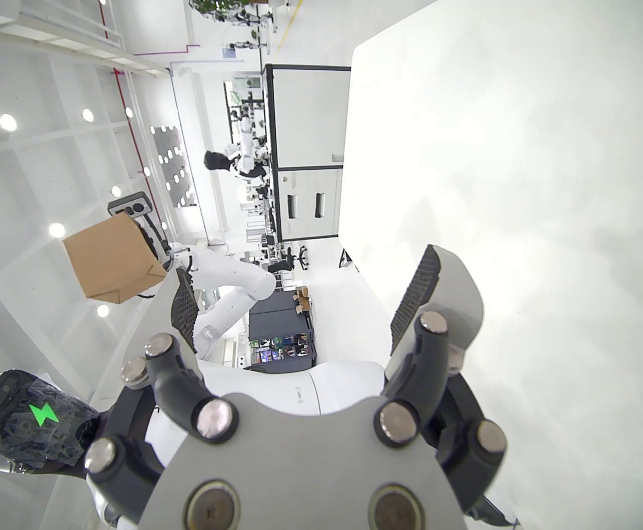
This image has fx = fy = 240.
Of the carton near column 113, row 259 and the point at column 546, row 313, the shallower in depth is the point at column 546, row 313.
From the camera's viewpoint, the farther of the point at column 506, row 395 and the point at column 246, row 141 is the point at column 246, row 141.
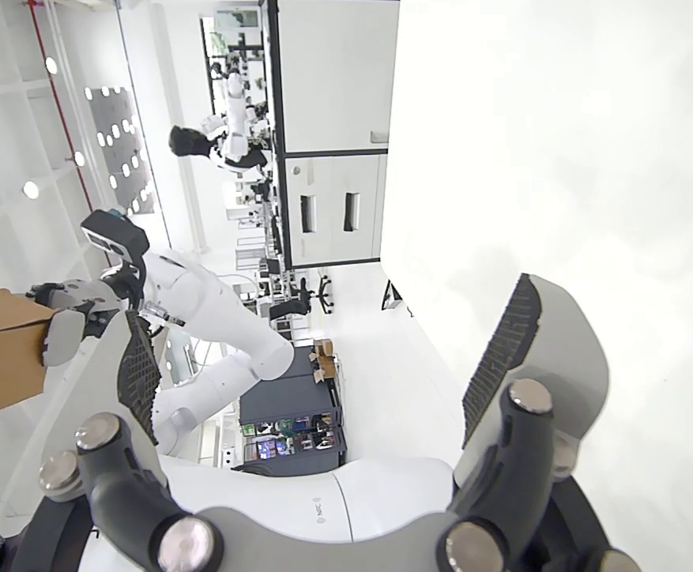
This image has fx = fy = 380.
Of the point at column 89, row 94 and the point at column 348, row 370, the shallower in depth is the point at column 348, row 370.
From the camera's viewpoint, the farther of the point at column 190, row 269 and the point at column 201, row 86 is the point at column 201, row 86.
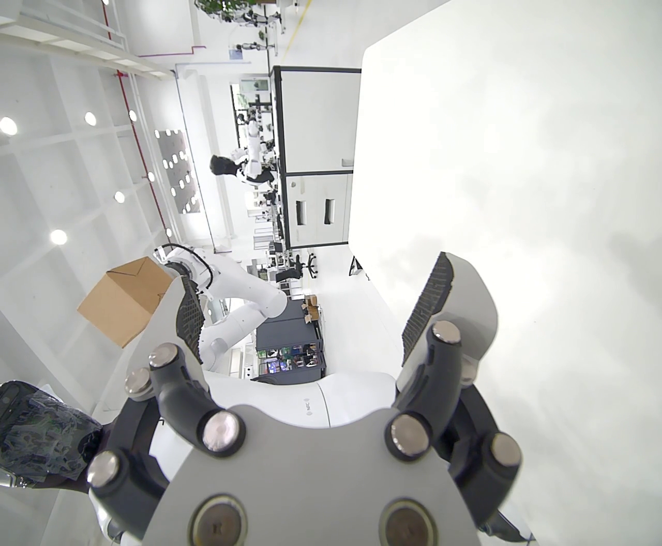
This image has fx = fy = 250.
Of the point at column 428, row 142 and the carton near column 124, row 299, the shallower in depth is the carton near column 124, row 299.
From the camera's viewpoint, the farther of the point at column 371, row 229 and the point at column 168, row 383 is the point at column 371, row 229.
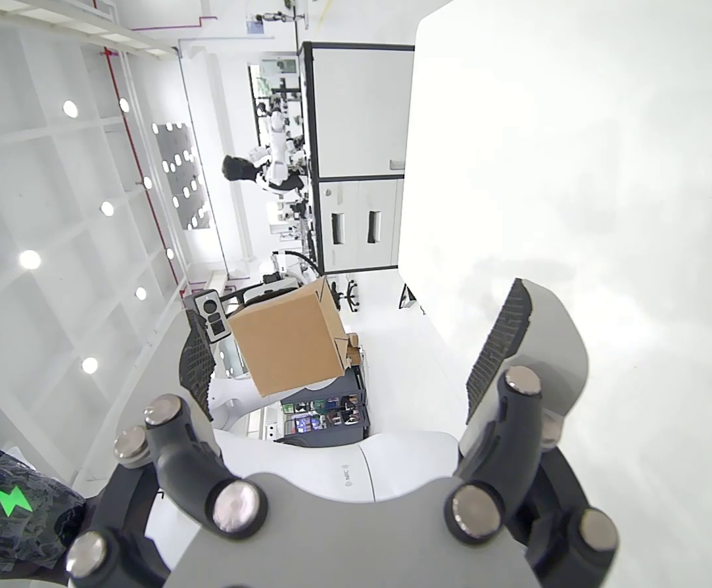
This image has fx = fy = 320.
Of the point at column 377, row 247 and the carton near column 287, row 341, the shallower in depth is the carton near column 287, row 341.
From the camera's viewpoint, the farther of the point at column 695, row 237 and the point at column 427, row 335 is the point at column 427, row 335.
